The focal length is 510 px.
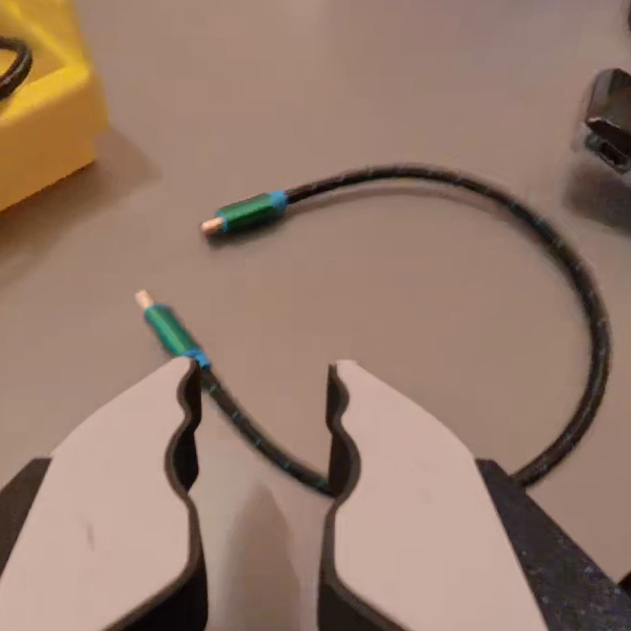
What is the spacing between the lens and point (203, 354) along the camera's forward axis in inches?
8.20

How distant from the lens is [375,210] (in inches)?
10.63

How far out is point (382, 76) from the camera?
33.1 cm

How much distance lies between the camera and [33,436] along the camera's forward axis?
19.1cm

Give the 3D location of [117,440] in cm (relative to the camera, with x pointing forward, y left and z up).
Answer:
(9.0, 3.8, -2.4)

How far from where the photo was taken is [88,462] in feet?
0.276

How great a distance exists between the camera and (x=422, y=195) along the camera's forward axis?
27.7 cm

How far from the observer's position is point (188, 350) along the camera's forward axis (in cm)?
20.4

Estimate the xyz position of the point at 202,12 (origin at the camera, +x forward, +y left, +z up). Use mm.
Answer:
(366, 77, 186)

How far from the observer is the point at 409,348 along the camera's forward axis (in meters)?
0.224

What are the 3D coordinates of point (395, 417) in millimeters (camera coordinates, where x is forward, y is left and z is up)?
(103, -15, -22)

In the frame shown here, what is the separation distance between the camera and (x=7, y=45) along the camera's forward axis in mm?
261
